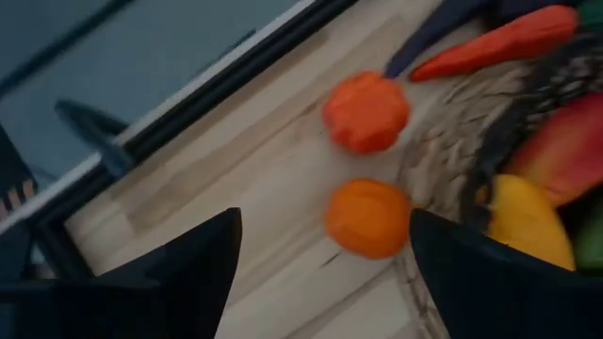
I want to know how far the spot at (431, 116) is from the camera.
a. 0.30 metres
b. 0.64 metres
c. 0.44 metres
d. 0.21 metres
a. 0.30 metres
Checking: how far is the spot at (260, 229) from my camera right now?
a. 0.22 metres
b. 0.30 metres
b. 0.30 metres
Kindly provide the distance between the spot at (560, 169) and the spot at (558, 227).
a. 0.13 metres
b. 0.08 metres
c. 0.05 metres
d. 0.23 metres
c. 0.05 metres
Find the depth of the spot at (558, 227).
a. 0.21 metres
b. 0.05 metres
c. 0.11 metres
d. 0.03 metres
a. 0.21 metres
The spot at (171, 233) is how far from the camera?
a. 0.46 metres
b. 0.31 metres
b. 0.31 metres
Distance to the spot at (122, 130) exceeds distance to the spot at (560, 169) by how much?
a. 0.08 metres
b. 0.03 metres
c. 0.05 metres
a. 0.08 metres
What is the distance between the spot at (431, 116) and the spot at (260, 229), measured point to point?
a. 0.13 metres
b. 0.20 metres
b. 0.20 metres
